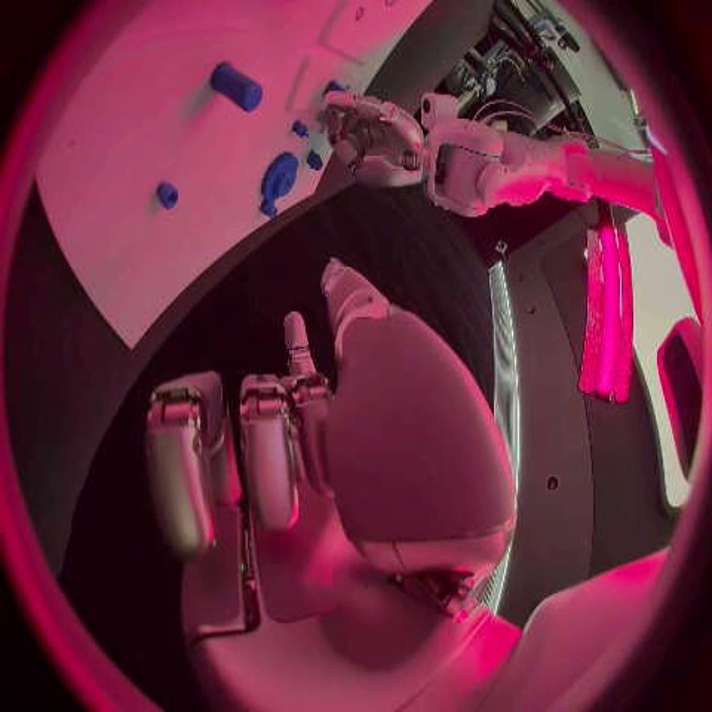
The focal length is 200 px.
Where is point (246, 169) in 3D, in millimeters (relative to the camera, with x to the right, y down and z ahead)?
(-114, -165, 169)

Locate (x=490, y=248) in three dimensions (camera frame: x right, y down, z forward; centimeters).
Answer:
(183.4, -112.7, 211.1)

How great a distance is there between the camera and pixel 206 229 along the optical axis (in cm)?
17.6

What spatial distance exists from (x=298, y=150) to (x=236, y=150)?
0.119m

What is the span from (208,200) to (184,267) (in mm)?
72

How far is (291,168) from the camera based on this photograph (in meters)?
0.218

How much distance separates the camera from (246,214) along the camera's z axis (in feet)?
0.757

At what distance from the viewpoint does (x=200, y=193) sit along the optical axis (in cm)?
13.4

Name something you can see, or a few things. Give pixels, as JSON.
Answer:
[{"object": "peg", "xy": [236, 86]}]

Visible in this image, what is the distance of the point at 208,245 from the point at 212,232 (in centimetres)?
1.7

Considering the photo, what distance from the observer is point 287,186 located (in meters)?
0.234

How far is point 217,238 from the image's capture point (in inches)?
8.11

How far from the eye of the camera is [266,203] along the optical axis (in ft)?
0.794

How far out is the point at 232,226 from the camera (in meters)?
0.218

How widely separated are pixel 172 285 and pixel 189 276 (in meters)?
0.027
